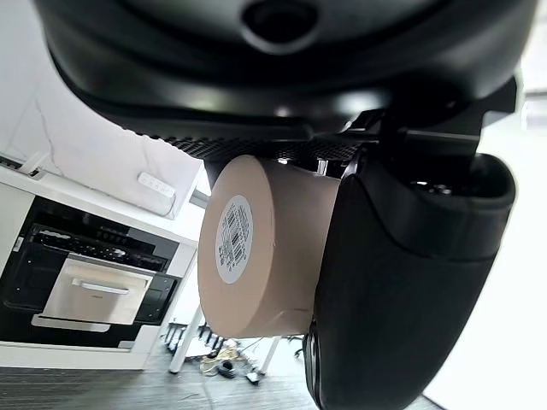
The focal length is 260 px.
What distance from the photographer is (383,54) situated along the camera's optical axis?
0.150ft

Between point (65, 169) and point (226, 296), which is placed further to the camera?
point (65, 169)

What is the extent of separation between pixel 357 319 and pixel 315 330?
2.0 cm

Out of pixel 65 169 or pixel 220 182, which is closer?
pixel 220 182

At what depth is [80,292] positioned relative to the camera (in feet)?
3.16

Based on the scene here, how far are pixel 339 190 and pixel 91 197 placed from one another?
1.25 m

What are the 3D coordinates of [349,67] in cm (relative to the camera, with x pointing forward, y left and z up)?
(4.8, -1.2, 2.7)

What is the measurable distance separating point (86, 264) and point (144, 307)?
0.29 m

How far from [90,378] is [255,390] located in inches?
29.92

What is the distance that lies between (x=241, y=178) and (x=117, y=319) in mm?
1241

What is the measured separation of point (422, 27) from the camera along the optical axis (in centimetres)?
4.2

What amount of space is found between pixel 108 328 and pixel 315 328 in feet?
4.26

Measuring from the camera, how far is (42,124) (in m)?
1.13

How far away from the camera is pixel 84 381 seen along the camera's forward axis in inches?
40.07

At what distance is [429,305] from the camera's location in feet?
0.20

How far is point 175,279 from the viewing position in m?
1.16

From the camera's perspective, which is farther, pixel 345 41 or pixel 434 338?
pixel 434 338

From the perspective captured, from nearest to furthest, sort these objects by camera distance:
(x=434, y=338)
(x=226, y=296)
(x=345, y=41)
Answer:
(x=345, y=41), (x=434, y=338), (x=226, y=296)

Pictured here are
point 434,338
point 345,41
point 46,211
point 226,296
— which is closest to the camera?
point 345,41

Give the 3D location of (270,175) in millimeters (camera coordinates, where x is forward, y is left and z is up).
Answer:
(86, 5, 13)

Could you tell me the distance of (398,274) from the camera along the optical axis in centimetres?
6.1

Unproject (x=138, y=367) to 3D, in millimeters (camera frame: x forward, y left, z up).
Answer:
(1146, 653, -676)

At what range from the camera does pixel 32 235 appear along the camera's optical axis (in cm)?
88.8
